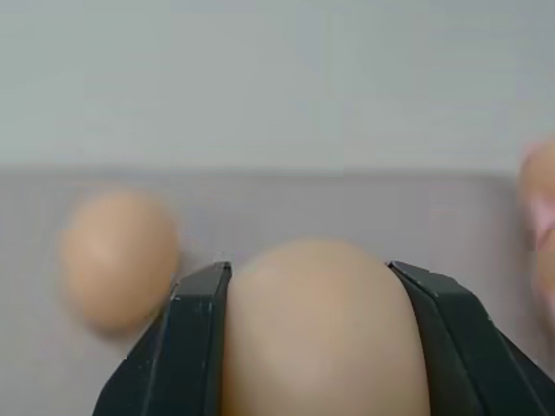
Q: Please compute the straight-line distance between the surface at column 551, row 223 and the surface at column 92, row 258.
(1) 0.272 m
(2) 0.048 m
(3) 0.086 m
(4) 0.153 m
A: (4) 0.153 m
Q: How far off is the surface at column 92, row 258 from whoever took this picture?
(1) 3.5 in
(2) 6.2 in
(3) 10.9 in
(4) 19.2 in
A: (2) 6.2 in
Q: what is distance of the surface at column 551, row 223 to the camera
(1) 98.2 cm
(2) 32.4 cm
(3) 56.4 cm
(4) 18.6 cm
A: (4) 18.6 cm
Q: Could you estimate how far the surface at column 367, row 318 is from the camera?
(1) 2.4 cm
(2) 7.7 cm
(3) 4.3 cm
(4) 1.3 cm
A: (2) 7.7 cm
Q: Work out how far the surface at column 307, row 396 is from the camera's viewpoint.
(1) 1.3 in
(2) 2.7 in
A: (2) 2.7 in
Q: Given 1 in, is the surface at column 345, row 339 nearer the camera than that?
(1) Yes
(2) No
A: (2) No
